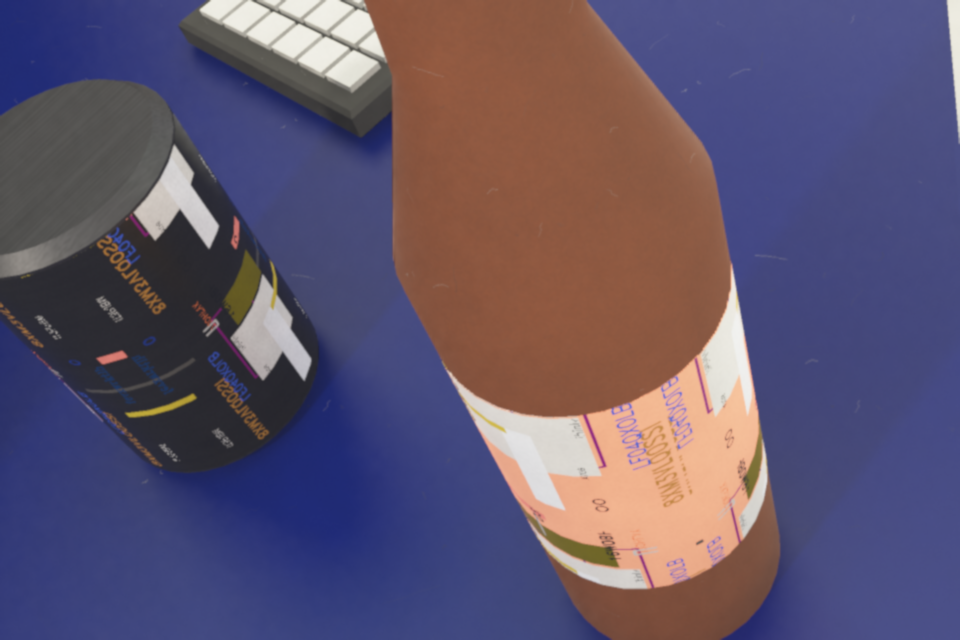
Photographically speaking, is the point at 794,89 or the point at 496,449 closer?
the point at 496,449

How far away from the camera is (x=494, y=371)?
198mm

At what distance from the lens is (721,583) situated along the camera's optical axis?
0.268 meters

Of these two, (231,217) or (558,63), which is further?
(231,217)

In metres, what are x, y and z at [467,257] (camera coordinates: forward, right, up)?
(0.182, -0.002, 0.010)

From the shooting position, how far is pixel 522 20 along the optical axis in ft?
0.513

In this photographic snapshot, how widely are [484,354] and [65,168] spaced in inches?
6.43

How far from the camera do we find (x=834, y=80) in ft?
1.299

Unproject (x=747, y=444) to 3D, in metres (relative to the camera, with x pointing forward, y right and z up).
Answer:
(0.242, 0.057, -0.027)

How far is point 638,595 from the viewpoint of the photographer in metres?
0.264

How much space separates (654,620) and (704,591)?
0.016 meters

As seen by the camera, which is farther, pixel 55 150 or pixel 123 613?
pixel 123 613

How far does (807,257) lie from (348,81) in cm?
19.5

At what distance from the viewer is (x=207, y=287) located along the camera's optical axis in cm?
32.1

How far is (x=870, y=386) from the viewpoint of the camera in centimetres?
32.0

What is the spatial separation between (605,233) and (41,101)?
215 mm

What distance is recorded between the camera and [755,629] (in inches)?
11.35
